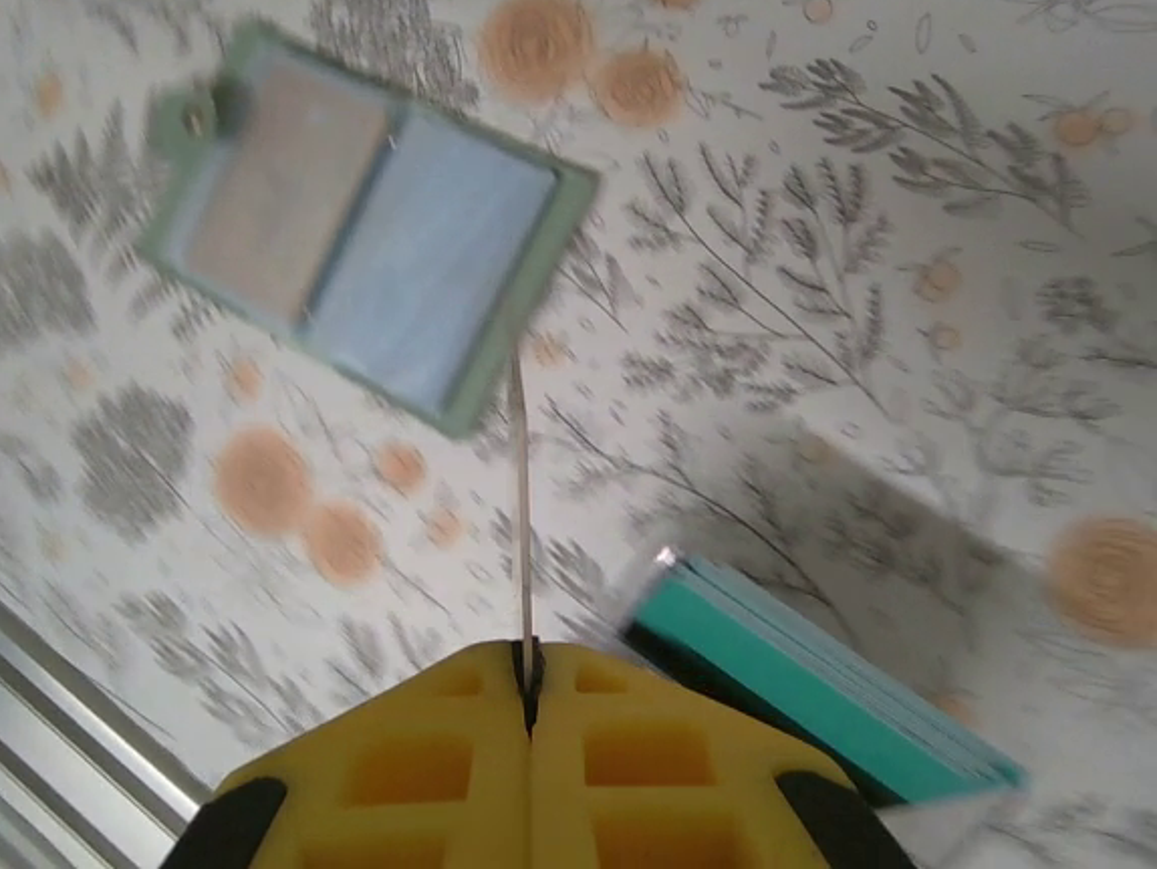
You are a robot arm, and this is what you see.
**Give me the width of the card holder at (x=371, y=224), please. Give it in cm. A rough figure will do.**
The card holder at (x=371, y=224) has a width of 10 cm.

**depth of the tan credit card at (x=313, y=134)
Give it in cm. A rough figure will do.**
From the lens, the tan credit card at (x=313, y=134) is about 30 cm away.

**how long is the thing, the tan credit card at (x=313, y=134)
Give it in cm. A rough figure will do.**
The object referred to as the tan credit card at (x=313, y=134) is roughly 9 cm long.

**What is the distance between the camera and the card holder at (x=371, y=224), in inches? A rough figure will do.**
From the viewpoint of this photo, the card holder at (x=371, y=224) is 11 in away.

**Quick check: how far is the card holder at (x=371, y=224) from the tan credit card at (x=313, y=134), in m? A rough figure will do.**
The estimated distance from the tan credit card at (x=313, y=134) to the card holder at (x=371, y=224) is 0.04 m.

